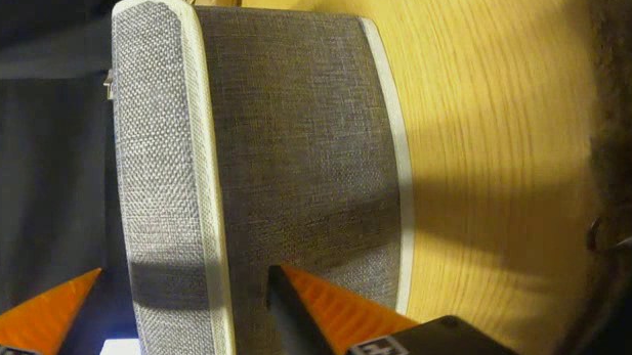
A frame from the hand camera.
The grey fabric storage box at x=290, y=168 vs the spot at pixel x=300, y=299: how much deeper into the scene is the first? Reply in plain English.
Compared with the spot at pixel x=300, y=299, the grey fabric storage box at x=290, y=168 is farther from the lens by 4.9 cm.
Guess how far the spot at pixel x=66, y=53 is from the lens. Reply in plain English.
The estimated depth of the spot at pixel x=66, y=53 from the camera is 76.5 cm.
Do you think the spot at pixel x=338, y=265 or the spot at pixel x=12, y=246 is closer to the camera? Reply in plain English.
Of the spot at pixel x=338, y=265 and the spot at pixel x=12, y=246, the camera is closer to the spot at pixel x=338, y=265.
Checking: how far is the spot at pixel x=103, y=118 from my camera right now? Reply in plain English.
The spot at pixel x=103, y=118 is at a depth of 88.2 cm.
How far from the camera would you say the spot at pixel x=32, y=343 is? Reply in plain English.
The range from the camera to the spot at pixel x=32, y=343 is 6.0 cm.
